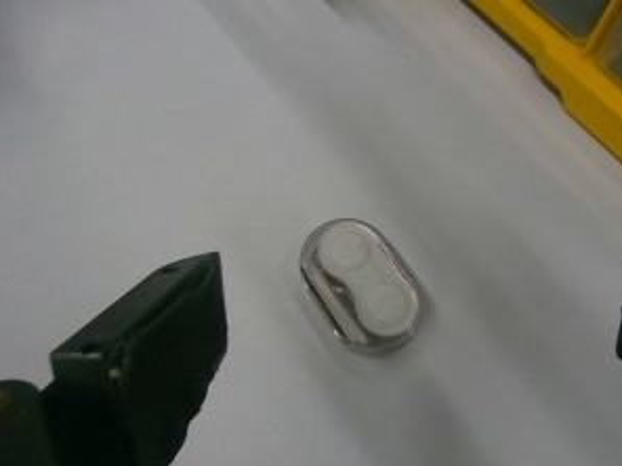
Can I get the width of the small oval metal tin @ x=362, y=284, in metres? 0.042 metres.
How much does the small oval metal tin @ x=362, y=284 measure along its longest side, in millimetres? 63 millimetres.
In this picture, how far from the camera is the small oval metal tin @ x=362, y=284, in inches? 7.8 inches.
